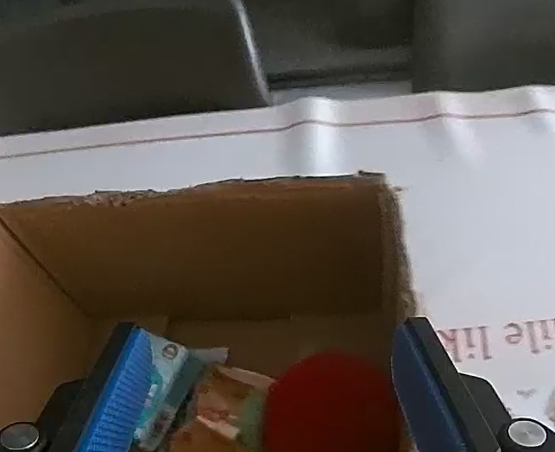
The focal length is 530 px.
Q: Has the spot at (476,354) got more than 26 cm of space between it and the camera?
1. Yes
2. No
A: 1. Yes
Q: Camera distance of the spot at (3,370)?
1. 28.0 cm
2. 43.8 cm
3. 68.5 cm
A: 1. 28.0 cm
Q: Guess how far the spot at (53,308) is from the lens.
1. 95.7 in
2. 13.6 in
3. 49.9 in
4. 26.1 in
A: 2. 13.6 in
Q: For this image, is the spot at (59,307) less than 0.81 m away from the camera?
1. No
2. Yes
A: 2. Yes
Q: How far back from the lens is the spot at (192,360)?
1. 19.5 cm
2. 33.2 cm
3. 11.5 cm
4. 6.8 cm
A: 2. 33.2 cm
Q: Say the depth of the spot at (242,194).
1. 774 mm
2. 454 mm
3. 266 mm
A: 3. 266 mm
